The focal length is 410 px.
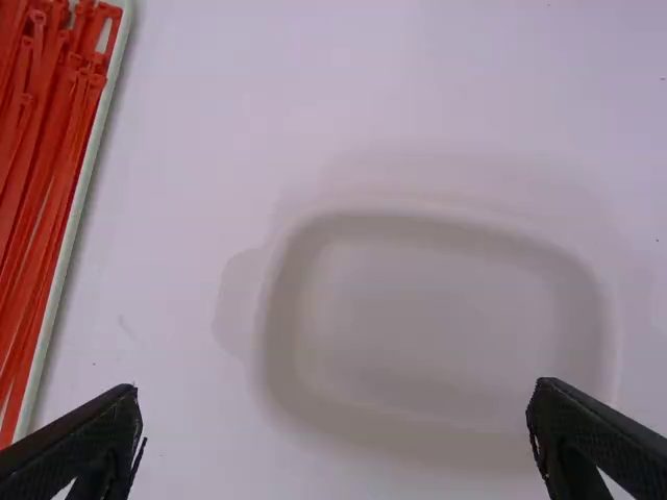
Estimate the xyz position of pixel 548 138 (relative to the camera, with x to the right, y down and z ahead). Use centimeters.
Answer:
(14.0, -7.7, 26.6)

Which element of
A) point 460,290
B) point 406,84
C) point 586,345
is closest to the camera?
point 586,345

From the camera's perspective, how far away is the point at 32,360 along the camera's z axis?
27.8cm

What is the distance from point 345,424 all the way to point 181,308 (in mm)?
133

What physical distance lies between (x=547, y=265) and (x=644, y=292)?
2.58 inches

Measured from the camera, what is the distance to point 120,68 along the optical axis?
30.3 cm

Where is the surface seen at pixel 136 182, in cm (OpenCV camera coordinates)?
(-14.3, -5.2, 29.1)

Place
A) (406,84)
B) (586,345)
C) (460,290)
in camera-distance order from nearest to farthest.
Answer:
(586,345) → (460,290) → (406,84)

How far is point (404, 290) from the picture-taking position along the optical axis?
262mm

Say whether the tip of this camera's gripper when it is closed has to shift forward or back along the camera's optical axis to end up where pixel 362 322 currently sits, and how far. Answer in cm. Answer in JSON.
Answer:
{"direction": "forward", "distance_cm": 16.7}

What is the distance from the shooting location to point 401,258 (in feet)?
0.866

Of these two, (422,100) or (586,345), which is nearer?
(586,345)

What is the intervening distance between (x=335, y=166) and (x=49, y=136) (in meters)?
0.209

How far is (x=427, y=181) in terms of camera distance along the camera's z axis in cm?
27.1

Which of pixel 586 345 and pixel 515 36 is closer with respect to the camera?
pixel 586 345

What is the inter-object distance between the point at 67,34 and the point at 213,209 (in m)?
0.171

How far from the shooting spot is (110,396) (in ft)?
0.276

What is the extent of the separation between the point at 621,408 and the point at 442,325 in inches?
4.58

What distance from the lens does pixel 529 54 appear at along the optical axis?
10.77 inches

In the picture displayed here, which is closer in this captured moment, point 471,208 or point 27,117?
point 471,208

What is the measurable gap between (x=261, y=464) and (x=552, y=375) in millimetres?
190

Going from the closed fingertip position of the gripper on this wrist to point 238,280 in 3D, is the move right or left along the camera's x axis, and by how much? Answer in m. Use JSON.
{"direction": "left", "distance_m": 0.066}

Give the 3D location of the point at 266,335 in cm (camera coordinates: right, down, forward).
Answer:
(-3.9, 4.6, 23.3)

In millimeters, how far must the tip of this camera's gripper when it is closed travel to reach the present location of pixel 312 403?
170

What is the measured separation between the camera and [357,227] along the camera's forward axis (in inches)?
10.48

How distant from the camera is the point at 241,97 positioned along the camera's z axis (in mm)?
291

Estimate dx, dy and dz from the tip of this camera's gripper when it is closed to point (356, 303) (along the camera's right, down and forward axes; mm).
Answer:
(14, -3, 169)
